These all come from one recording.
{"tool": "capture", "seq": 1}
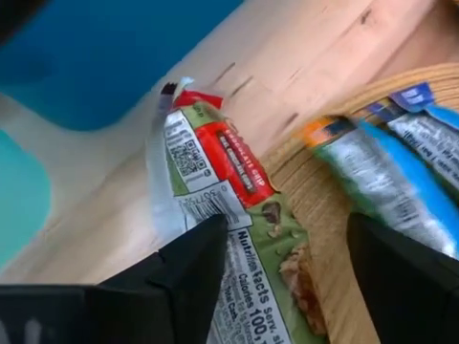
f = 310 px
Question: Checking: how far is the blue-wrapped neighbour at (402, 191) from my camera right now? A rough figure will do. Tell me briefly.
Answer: Depth: 100 millimeters.

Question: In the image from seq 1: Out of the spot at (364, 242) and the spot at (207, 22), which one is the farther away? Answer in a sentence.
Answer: The spot at (207, 22) is deeper.

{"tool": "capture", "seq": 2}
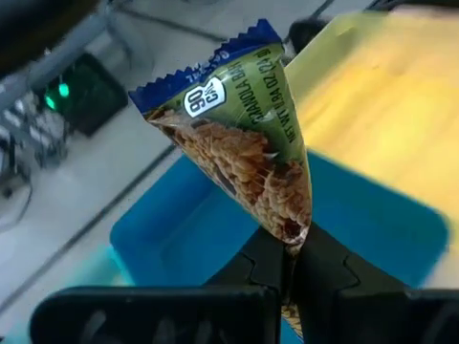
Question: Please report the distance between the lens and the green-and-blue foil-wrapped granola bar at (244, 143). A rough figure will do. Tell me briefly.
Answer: Close to 82 millimeters.

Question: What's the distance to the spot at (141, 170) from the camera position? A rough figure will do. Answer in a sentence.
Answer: The spot at (141, 170) sits about 1928 millimeters away.

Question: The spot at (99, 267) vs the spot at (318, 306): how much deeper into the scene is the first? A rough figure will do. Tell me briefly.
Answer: Around 260 millimeters, I think.

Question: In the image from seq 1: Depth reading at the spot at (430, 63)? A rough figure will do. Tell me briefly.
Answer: Roughly 146 millimeters.

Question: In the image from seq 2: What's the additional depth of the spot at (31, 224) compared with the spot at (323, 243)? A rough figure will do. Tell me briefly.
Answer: Looks like 2090 millimeters.

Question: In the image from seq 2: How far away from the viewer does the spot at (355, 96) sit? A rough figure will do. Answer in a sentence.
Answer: I'd say 359 millimeters.

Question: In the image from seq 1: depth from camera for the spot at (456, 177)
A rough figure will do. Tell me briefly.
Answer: Looks like 109 millimeters.

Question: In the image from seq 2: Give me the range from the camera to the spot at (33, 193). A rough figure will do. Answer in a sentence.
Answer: It's roughly 2407 millimeters from the lens.

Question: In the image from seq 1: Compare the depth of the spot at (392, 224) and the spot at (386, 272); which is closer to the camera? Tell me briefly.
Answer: The spot at (386, 272), I think.

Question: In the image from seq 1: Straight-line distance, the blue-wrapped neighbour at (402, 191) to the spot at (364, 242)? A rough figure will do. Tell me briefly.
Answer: About 28 millimeters, straight-line.

